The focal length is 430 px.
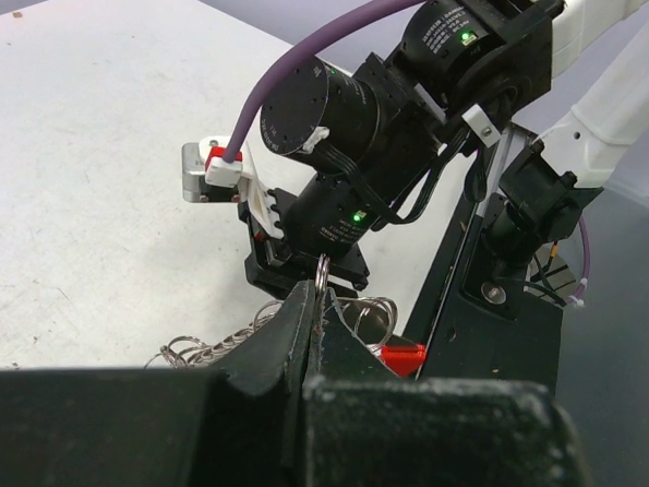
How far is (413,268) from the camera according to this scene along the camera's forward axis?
495 millimetres

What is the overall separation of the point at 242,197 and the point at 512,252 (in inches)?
14.11

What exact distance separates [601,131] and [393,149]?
25.2 cm

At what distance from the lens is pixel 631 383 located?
0.458 metres

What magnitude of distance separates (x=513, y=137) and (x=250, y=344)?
74.4cm

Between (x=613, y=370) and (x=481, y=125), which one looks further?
(x=613, y=370)

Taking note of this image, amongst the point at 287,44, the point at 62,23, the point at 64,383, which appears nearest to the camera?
the point at 64,383

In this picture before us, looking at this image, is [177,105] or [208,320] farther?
[177,105]

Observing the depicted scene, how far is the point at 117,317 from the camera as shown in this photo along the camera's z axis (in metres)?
0.380

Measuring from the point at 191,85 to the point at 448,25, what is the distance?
471mm

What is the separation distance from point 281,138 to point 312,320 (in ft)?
0.513

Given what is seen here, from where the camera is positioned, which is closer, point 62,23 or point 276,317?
point 276,317

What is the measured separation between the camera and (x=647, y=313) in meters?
0.531

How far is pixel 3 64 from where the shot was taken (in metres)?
0.550

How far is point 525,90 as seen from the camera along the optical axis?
0.243 meters

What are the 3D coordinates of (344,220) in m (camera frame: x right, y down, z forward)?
(0.013, -0.016, 0.290)

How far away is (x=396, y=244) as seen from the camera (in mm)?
512

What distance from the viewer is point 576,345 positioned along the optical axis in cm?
47.5

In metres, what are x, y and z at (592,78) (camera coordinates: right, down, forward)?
(0.407, -0.251, 0.640)

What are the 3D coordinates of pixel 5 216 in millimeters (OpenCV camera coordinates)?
(-311, -26, 417)

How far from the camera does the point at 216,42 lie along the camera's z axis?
0.701 metres

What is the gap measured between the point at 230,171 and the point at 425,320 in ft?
0.951

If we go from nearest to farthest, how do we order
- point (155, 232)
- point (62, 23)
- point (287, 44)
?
point (155, 232) → point (62, 23) → point (287, 44)
